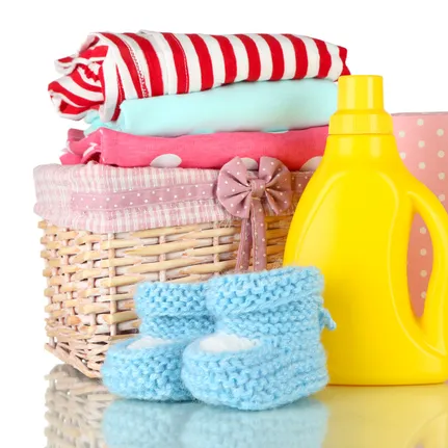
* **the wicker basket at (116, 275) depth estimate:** 155.7 centimetres
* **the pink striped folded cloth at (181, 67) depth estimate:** 159.6 centimetres
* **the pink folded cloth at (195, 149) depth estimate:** 159.9 centimetres
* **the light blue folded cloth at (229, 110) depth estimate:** 163.0 centimetres
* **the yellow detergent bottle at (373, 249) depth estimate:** 151.4 centimetres
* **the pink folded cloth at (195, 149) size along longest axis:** 23.9 centimetres
